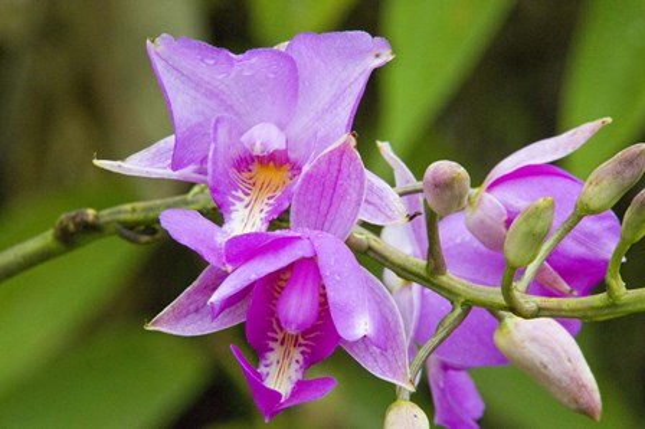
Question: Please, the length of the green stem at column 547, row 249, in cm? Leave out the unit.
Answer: 1.4

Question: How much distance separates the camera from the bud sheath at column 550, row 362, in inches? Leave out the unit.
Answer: 10.6

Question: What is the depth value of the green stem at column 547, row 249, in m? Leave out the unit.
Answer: 0.281

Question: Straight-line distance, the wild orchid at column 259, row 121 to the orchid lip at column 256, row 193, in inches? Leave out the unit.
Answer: 0.5

